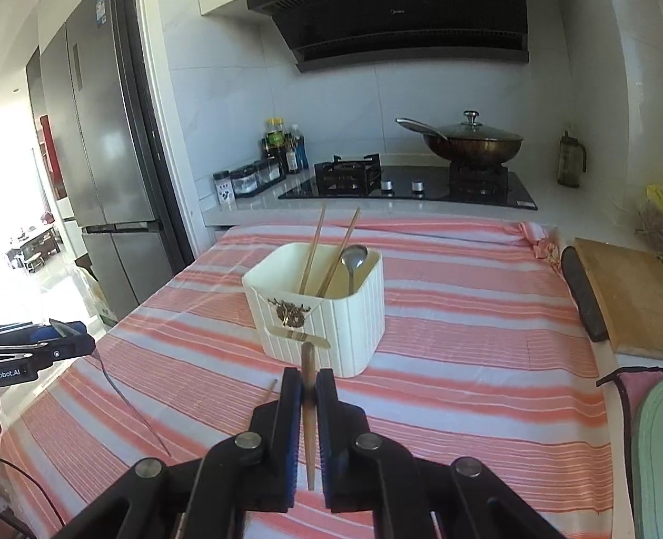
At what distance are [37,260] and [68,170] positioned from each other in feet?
13.505

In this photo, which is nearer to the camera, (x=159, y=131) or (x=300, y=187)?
(x=159, y=131)

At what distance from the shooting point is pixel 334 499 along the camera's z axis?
6.4 centimetres

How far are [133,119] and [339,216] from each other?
74.3cm

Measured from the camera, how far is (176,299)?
2.056 ft

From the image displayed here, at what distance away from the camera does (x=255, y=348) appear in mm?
469

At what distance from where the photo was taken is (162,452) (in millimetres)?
307

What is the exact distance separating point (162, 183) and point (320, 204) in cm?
51.5

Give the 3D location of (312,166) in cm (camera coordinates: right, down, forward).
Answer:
(-8.1, -45.8, 138.4)

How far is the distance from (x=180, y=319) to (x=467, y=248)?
59.9cm

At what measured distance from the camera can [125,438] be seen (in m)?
0.321

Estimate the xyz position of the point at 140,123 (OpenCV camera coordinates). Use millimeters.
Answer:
(-582, -473, 811)

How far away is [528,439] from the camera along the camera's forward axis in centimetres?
26.9

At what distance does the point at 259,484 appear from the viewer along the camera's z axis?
0.064 meters

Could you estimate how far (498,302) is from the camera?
0.486m

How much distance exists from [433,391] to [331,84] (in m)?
1.225

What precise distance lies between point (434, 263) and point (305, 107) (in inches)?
38.82

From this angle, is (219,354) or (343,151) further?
(343,151)

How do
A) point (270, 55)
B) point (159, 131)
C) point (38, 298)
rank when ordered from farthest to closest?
point (38, 298) → point (270, 55) → point (159, 131)

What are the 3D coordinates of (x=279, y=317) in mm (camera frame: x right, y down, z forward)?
(-63, 58, 389)

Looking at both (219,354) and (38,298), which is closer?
(219,354)

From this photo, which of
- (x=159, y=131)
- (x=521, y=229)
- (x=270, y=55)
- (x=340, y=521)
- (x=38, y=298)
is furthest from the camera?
(x=38, y=298)

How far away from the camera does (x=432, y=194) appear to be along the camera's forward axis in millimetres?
840
